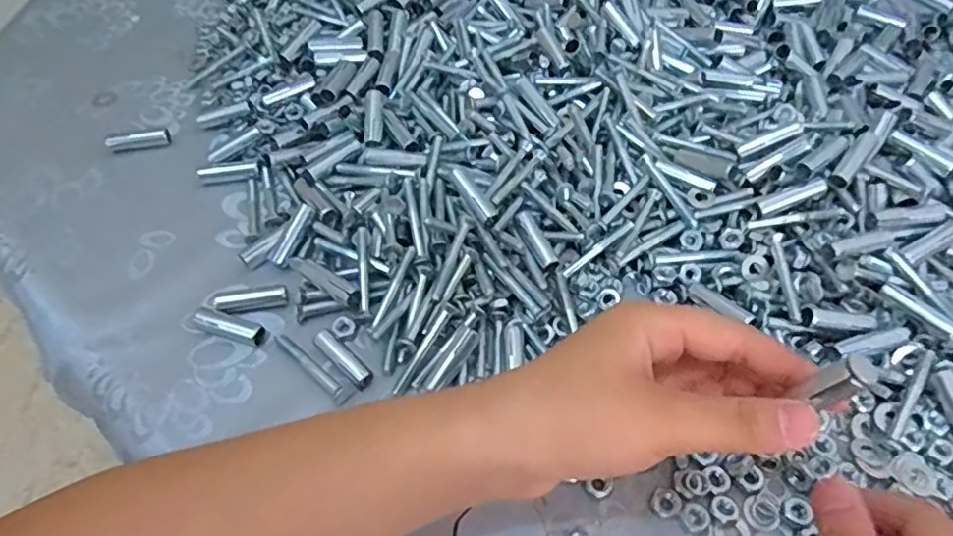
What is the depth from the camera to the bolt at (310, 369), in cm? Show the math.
Edge pixels: (281, 334), (347, 401)
Real span parallel to the image plane ≈ 5.1 cm
Apparent span = sqrt((347 - 281)^2 + (401 - 334)^2) = 94 px
Focal length ≈ 610 px
Distance = focal length * real span / apparent span = 610 * 5.1 / 94 = 33.1 cm
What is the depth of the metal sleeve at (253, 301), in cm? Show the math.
Edge pixels: (209, 304), (288, 296)
Real span parallel to the image plane ≈ 4.6 cm
Apparent span = sqrt((288 - 209)^2 + (304 - 296)^2) = 79 px
Distance = focal length * real span / apparent span = 610 * 4.6 / 79 = 35.5 cm
